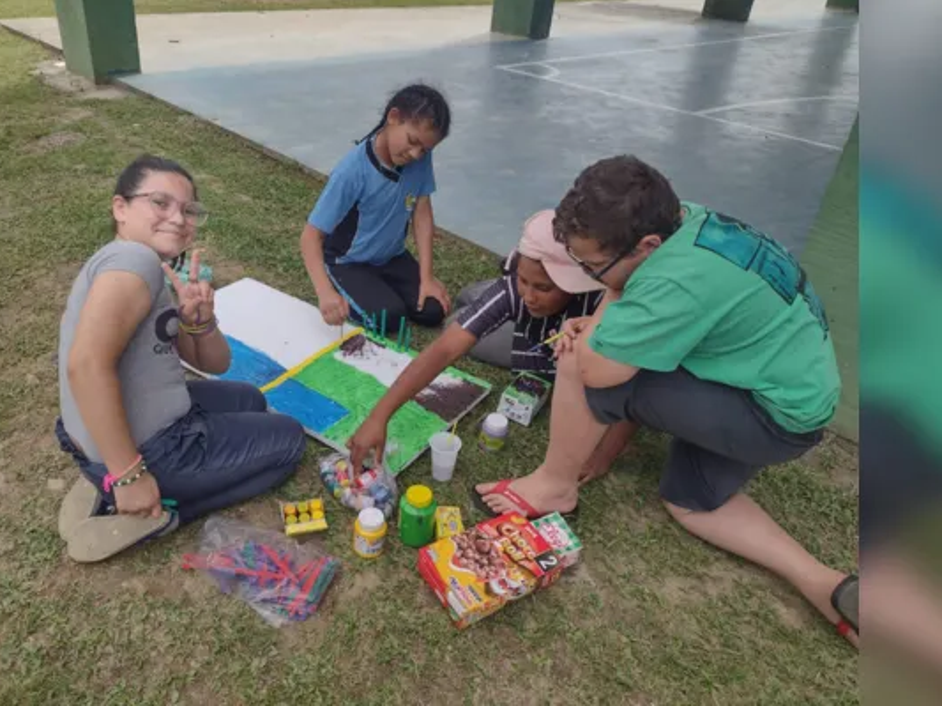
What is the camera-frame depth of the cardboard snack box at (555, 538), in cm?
223.8
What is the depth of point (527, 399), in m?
2.881
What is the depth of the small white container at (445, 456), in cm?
254.7
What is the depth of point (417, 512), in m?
2.277
